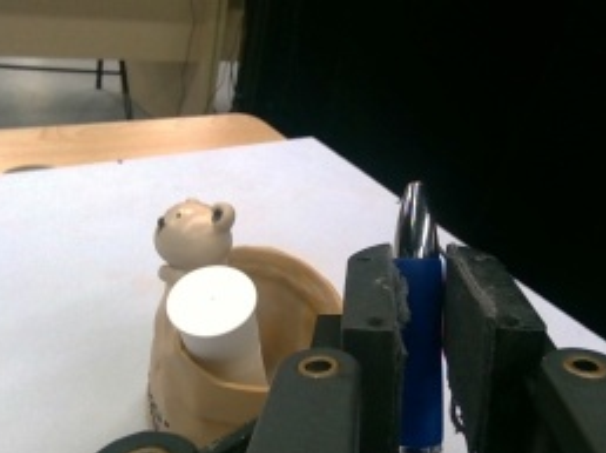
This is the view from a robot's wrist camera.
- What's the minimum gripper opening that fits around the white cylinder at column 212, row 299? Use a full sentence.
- The physical width of the white cylinder at column 212, row 299 comes out to 0.02 metres.
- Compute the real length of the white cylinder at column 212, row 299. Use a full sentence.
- The estimated length of the white cylinder at column 212, row 299 is 0.04 metres.
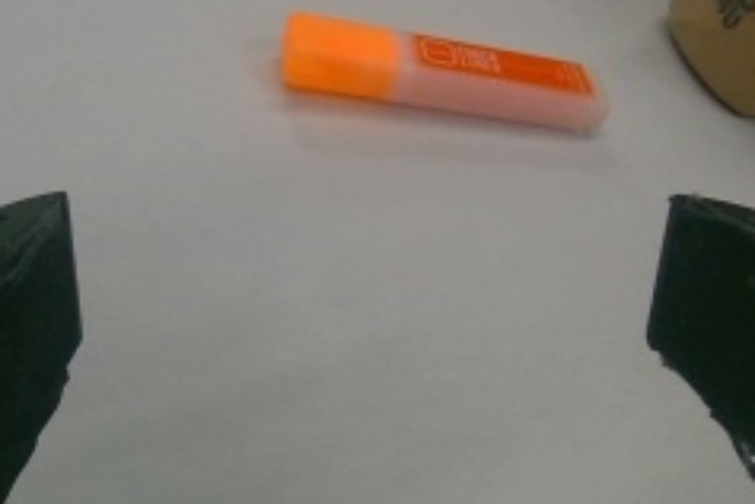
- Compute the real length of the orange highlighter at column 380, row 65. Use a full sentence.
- The estimated length of the orange highlighter at column 380, row 65 is 0.11 metres.
